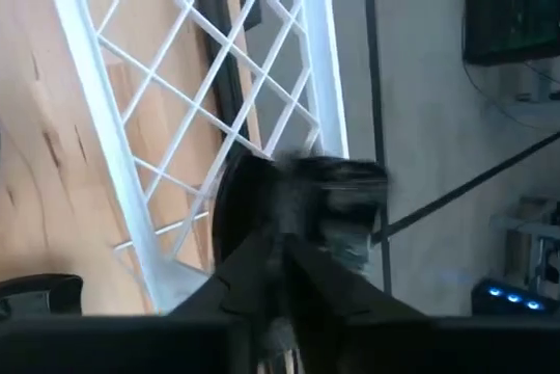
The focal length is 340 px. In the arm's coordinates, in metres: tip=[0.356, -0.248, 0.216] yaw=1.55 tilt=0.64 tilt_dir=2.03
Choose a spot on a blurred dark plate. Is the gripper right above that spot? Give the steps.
Blurred dark plate: at (309, 203)
Spot straight below the gripper: (116, 192)
Error right in the picture ~ 0.009 m
Error up in the picture ~ 0.014 m (measured parallel to the ground, though from here the point appears below the landing spot)
Picture right, in the arm's axes = (cos(yaw), sin(yaw)) = (cos(1.55), sin(1.55)) = (0.021, 1.000)
Picture up, in the arm's axes = (-sin(yaw), cos(yaw)) = (-1.000, 0.021)
Move = error right * picture right + error up * picture up = 0.009 * (0.021, 1.000) + 0.014 * (-1.000, 0.021) = (-0.014, 0.009) m
New position = tip + move = (0.356, -0.248) + (-0.014, 0.009) = (0.342, -0.239) m
Distance to move = sqrt((-0.014)**2 + 0.009**2) = 0.017 m
Lined up (within 0.02 m)? 0.017 < 0.02, so yes
